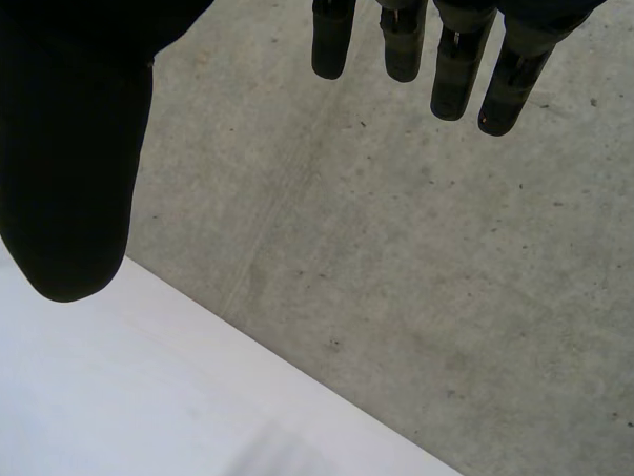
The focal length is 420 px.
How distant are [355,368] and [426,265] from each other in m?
0.21

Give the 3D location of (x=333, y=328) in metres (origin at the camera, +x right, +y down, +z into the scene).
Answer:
(0.029, 0.156, 0.717)

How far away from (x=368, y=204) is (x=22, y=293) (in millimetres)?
520

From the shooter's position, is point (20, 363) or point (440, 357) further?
point (440, 357)

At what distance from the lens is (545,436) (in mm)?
633

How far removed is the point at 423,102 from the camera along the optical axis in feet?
2.16

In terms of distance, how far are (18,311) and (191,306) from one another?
0.932 feet

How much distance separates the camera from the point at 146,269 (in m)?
0.81

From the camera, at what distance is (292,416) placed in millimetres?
588

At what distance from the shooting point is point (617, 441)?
1.990ft

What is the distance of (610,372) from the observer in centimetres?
60.5

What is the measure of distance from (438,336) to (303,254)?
0.863 ft

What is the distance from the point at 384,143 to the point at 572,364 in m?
0.45

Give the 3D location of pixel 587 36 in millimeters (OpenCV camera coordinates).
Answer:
(390, -292, 594)

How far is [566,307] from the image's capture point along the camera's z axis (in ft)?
2.02

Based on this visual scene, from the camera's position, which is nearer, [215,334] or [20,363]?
[20,363]

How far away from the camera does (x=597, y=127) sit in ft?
1.95

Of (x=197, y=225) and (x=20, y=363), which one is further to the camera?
(x=197, y=225)

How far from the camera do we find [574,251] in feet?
2.00

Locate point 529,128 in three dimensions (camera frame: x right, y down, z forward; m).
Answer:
(0.319, -0.164, 0.618)

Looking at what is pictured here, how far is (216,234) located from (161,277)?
0.486ft
